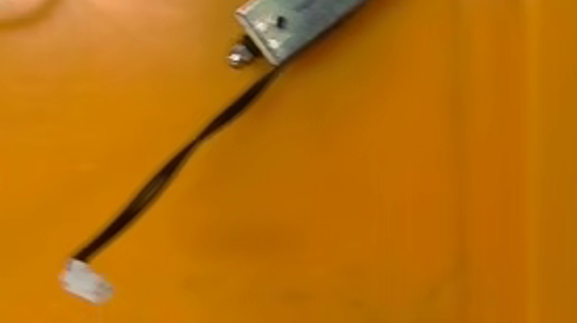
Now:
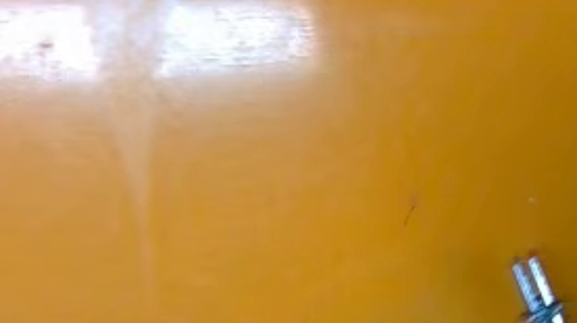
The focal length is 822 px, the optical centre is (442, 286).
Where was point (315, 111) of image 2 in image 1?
out of view
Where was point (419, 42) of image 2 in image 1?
out of view
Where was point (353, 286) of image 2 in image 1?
out of view
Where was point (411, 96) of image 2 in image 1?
out of view
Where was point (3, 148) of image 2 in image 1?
out of view
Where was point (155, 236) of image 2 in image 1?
out of view
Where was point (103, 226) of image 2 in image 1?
out of view
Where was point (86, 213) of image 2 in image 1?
out of view
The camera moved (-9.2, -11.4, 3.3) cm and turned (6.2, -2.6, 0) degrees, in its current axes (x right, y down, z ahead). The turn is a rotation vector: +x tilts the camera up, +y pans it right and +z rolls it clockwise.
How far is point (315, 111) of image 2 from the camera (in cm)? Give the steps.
Same point in image 1: out of view, so can't triangulate
Estimated depth ≈ 13.7 cm
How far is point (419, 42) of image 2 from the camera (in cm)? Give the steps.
Same point in image 1: out of view, so can't triangulate
Estimated depth ≈ 13.6 cm
